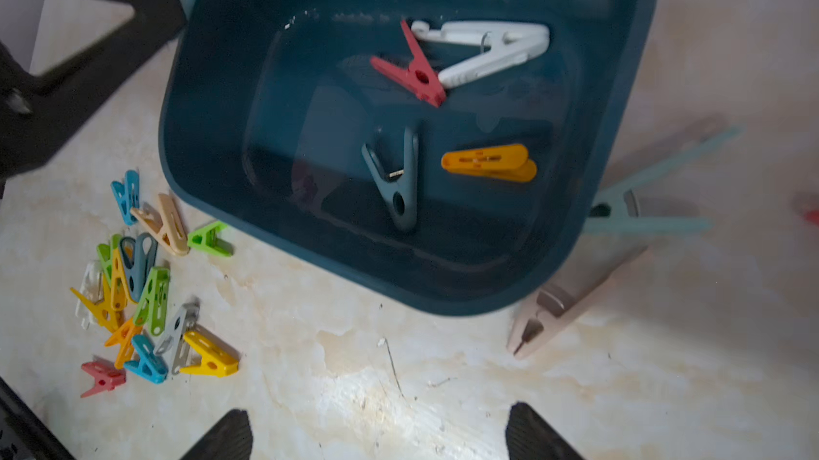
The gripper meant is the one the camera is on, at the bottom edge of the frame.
The straight-line distance between the gripper tips and the red clothespin located at (417, 79) is 18.1 centimeters.
The fingertips will meet the white clothespin located at (517, 40) after a gripper-frame move of 7.3 centimeters to the right, 10.1 centimeters up and 14.3 centimeters forward.
The in-plane displacement between the gripper axis and the orange clothespin located at (504, 161) amounts to 6.2 centimeters to the right and 4.9 centimeters up.
The left-right offset of the blue pin located at (149, 367) with respect to the end effector is 21.3 centimeters to the left.
